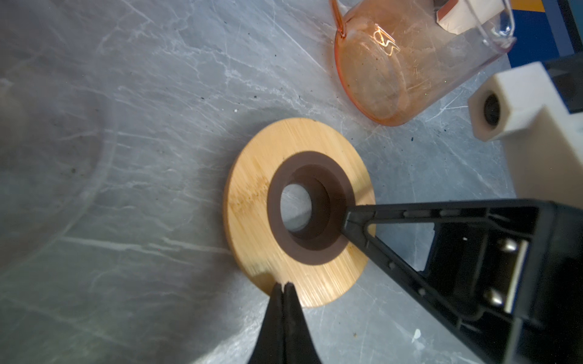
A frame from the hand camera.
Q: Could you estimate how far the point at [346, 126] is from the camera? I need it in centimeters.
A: 17.5 centimeters
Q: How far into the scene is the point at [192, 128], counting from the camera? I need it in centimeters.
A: 11.9 centimeters
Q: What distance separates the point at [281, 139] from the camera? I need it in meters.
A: 0.114 meters
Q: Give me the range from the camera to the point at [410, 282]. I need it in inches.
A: 4.0 inches
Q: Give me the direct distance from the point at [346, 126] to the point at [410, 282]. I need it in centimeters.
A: 11.7 centimeters
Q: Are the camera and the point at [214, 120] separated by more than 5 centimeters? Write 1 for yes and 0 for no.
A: 1
